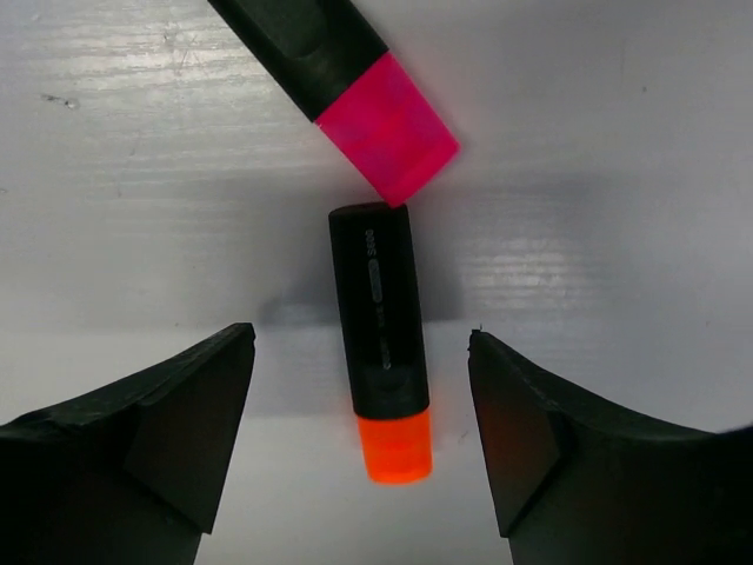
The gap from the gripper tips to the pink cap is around 6.7 centimeters.
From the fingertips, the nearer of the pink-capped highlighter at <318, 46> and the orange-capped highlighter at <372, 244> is the orange-capped highlighter.
